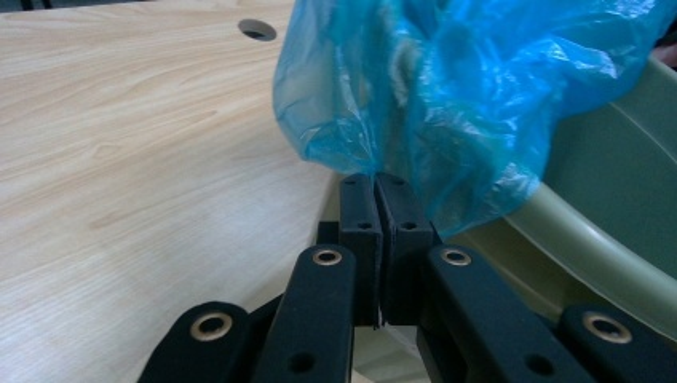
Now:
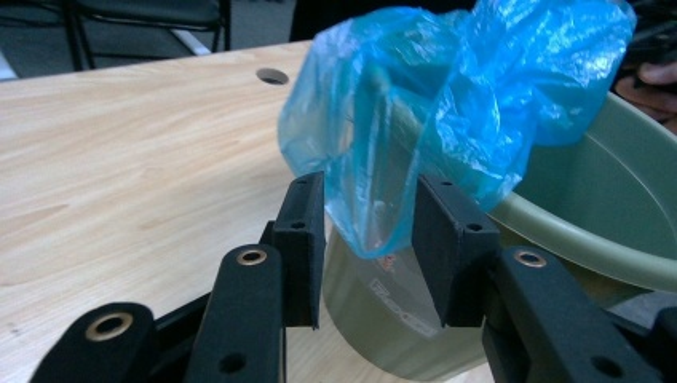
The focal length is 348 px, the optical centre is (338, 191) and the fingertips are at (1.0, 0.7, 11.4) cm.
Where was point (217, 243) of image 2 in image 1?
[191, 245]
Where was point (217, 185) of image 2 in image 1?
[190, 169]
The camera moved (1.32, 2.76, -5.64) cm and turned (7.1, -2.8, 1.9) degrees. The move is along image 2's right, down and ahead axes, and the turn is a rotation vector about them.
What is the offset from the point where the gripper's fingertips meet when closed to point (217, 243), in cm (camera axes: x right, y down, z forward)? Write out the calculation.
Same point in image 1: (191, 245)
Lens distortion: small
With the camera's turn undone = (191, 245) rotated by (-7.1, 2.8, -1.9) degrees = (209, 293)
Disparity in y = 293 - 243 = 50 px
Pixels from centre = 293 - 191 = 102 px
Depth = (focal length * move down - pixels from centre * move ahead) / disparity = (348 * 2.76 - 102 * (-5.64)) / 50 = (960.48 - (-575.28)) / 50 = 1535.76 / 50 = 30.7 cm
Right of the camera = (x - centre x) * depth / focal length = (217 - 338) * 30.7 / 348 = -10.7 cm
Down from the camera = (y - centre y) * depth / focal length = (243 - 191) * 30.7 / 348 = 4.6 cm
From the fingertips = (right, down, depth) - fingertips = (-10.7, 4.6, 30.7) - (1.0, 0.7, 11.4) = (-11.7, 3.9, 19.3) cm
Is that point where the fingertips would close? no
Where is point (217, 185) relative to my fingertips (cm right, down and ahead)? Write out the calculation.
Same point in image 1: (190, 169)
Lens distortion: small
With the camera's turn undone = (190, 169) rotated by (-7.1, 2.8, -1.9) degrees = (210, 217)
Disparity in y = 217 - 185 = 32 px
Pixels from centre = 217 - 191 = 26 px
Depth = (focal length * move down - pixels from centre * move ahead) / disparity = (348 * 2.76 - 26 * (-5.64)) / 32 = (960.48 - (-146.64)) / 32 = 1107.12 / 32 = 34.6 cm
Right of the camera = (x - centre x) * depth / focal length = (217 - 338) * 34.6 / 348 = -12.0 cm
Down from the camera = (y - centre y) * depth / focal length = (185 - 191) * 34.6 / 348 = -0.6 cm
From the fingertips = (right, down, depth) - fingertips = (-12.0, -0.6, 34.6) - (1.0, 0.7, 11.4) = (-13.0, -1.3, 23.2) cm
Is that point where the fingertips would close? no
